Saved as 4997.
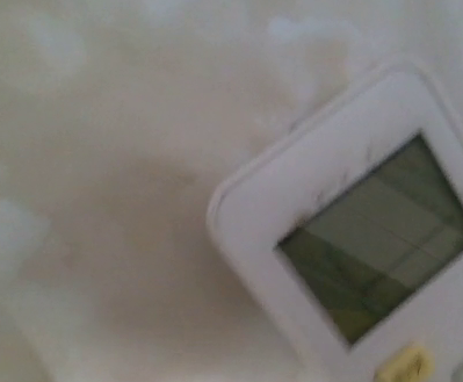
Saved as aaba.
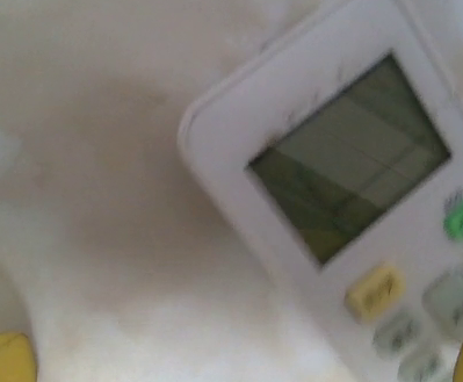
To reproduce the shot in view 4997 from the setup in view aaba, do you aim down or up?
up

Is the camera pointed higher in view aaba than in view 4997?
no

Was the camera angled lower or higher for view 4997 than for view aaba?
higher

